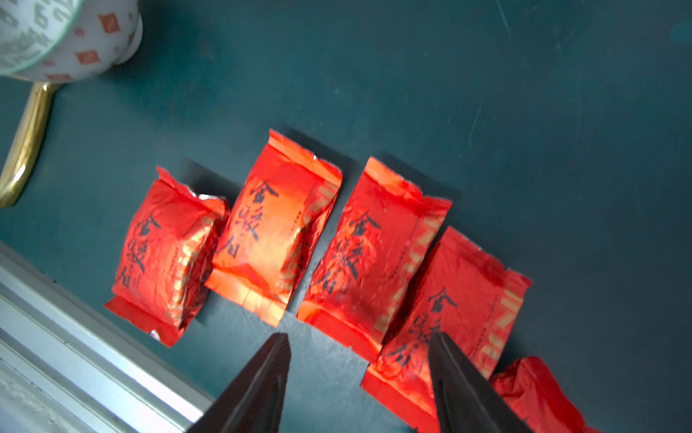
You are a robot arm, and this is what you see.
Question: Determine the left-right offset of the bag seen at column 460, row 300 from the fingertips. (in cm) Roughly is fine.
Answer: 6 cm right.

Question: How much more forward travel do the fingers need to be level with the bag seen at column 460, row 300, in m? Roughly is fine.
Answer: About 0.04 m.

